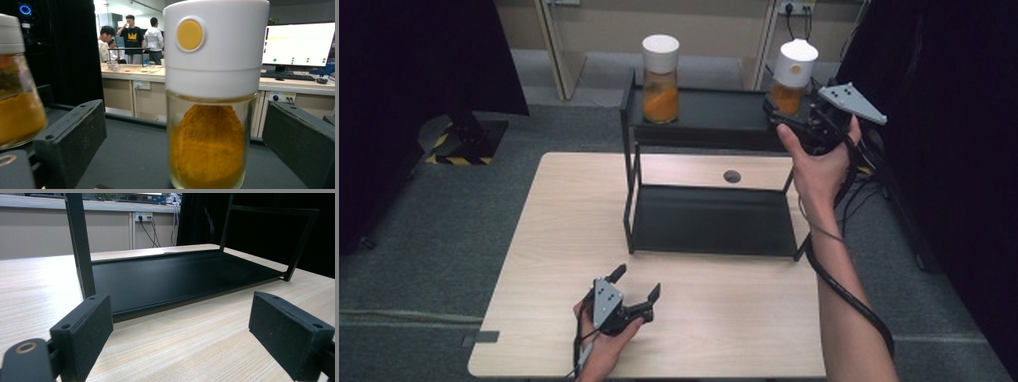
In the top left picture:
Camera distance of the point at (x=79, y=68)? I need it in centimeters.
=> 126.5
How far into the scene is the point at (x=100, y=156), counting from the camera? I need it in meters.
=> 0.169
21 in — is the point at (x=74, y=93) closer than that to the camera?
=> no
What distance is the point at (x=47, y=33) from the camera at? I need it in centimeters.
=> 115.2
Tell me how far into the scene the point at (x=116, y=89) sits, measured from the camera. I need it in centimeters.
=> 171.8
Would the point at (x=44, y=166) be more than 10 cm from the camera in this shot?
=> no
